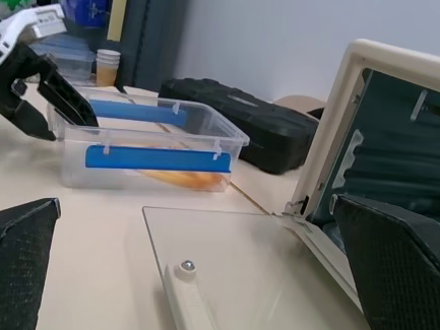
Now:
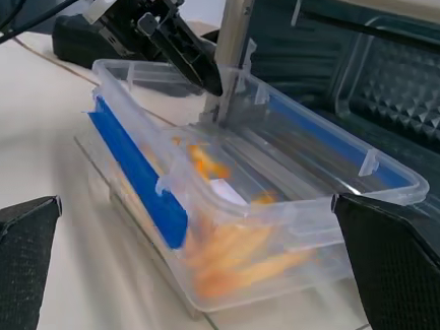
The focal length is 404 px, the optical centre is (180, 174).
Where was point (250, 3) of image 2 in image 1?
[361, 91]
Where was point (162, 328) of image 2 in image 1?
out of view
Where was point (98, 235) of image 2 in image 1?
[136, 327]
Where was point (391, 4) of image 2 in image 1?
out of view
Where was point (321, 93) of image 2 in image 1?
out of view
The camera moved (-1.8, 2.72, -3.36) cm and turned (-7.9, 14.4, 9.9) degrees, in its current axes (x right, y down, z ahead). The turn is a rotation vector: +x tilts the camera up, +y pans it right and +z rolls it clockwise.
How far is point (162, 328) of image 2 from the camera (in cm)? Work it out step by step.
Match in image 1: out of view, so can't triangulate
Depth by eye ~ 22.2 cm
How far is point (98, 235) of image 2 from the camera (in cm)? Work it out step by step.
Match in image 1: (136, 327)
Lens distortion: small
Without the rotation = (136, 327) rotated by (7.9, -14.4, -9.9) degrees = (56, 286)
Shift in y = 286 - 235 = 51 px
Pixels from centre = 286 - 174 = 112 px
Depth = (focal length * move down - pixels from centre * move ahead) / shift = (404 * 2.72 - 112 * (-3.36)) / 51 = (1098.88 - (-376.32)) / 51 = 1475.2 / 51 = 28.9 cm
